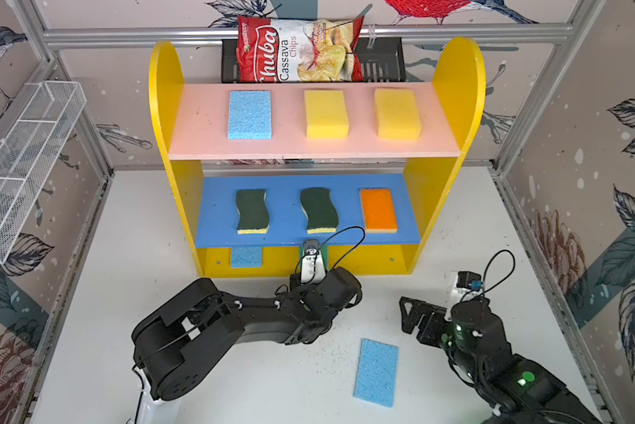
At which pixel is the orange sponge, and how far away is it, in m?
(379, 207), 0.933 m
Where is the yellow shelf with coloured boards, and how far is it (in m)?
(257, 174), 1.255 m
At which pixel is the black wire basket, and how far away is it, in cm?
(384, 62), 95.6 cm
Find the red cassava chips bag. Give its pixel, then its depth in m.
(270, 50), 0.890 m
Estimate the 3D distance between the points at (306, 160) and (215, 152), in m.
0.611
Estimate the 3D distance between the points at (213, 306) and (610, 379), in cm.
88.7
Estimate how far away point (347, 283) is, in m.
0.726
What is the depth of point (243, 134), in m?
0.704
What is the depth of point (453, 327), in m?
0.627
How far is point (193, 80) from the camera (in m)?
1.034
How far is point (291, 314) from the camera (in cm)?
65.4
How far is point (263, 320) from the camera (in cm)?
57.8
